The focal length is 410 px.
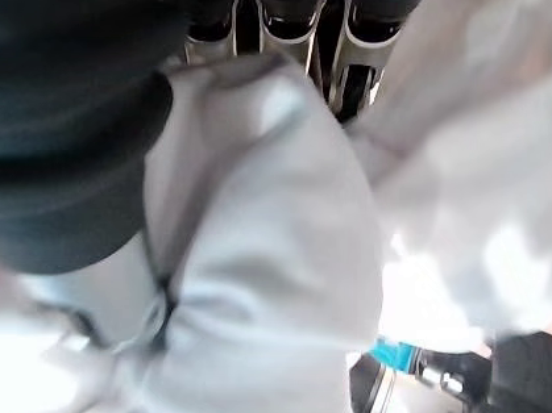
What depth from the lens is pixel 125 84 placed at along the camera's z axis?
6.1cm

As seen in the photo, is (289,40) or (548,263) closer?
(289,40)

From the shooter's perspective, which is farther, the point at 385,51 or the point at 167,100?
the point at 385,51

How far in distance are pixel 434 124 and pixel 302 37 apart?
6.2 cm

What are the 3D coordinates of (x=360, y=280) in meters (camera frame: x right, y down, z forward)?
(0.018, 0.017, 0.094)

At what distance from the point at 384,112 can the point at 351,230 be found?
6.8cm

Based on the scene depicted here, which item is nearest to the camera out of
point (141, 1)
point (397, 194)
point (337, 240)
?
point (141, 1)

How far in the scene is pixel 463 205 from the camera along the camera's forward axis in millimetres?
144

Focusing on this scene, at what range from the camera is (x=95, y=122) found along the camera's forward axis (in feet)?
0.21

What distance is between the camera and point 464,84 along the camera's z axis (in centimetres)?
14.5

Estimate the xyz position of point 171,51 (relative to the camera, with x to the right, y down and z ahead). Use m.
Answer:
(-0.016, -0.024, 0.064)

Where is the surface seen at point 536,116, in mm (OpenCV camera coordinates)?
(81, -28, 144)

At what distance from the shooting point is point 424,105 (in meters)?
0.14

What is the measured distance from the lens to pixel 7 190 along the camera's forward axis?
0.211ft

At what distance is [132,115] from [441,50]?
117 millimetres

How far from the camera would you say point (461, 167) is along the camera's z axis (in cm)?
14.1

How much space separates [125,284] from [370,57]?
3.24 inches

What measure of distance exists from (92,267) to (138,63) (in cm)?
4.2

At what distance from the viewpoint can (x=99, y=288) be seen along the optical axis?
83 millimetres

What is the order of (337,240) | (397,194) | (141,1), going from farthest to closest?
(397,194)
(337,240)
(141,1)

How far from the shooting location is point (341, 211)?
90 mm

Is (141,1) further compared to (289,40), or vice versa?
(289,40)
